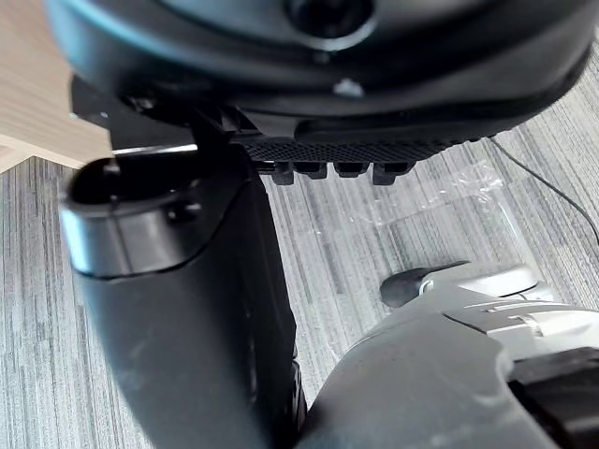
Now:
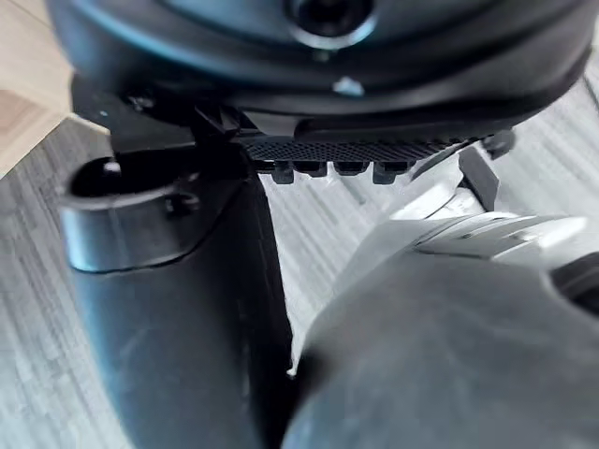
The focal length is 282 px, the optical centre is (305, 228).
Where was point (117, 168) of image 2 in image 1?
on the gripper
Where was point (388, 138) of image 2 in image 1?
on the gripper
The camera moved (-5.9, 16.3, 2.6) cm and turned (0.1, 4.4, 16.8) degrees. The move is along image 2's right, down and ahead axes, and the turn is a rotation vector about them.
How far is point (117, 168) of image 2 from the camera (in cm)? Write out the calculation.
Same point in image 1: it moves with the camera, so can't triangulate
Depth ≈ 5.1 cm
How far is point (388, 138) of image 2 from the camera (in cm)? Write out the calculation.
Same point in image 1: it moves with the camera, so can't triangulate
Depth ≈ 6.2 cm
